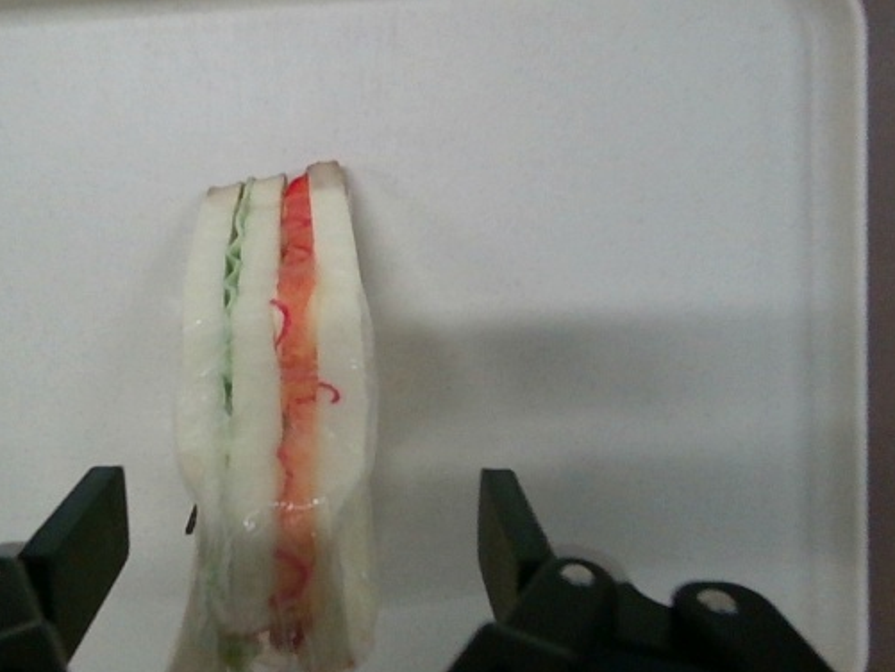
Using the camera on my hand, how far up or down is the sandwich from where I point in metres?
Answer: Move 0.012m up.
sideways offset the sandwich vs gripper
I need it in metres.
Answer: About 0.008m left, I think.
